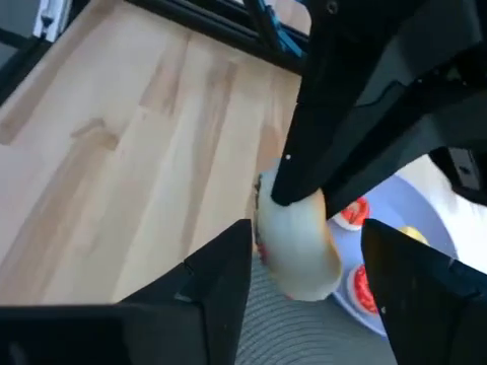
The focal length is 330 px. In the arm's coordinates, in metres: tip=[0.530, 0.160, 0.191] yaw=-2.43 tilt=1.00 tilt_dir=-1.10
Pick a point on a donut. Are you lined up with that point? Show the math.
Donut: pixel (298, 252)
Where the gripper would land if it went straight down: (315, 238)
Gap right in the image ≈ -0.006 m
Gap up in the image ≈ -0.005 m
Image right, in the arm's axes = (cos(yaw), sin(yaw)) = (cos(-2.43), sin(-2.43)) = (-0.757, -0.653)
Image up, in the arm's axes = (-sin(yaw), cos(yaw)) = (0.653, -0.757)
Move = gap right × image right + gap up × image up = -0.006 × (-0.757, -0.653) + (-0.005) × (0.653, -0.757) = (0.001, 0.008) m
New position = tip + move = (0.530, 0.160) + (0.001, 0.008) = (0.531, 0.168) m
Length of the move = √(0.001² + 0.008²) = 0.008 m
Lined up (within 0.02 m)? 0.008 < 0.02, so yes
